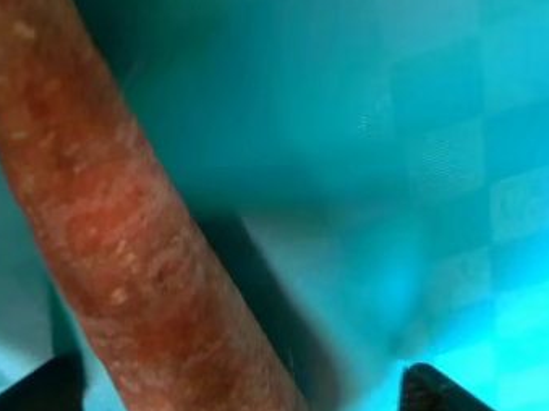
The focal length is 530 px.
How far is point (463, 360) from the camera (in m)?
0.105
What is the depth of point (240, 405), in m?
0.073
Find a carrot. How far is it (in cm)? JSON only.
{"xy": [214, 402], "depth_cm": 7.1}
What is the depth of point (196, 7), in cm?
6.4
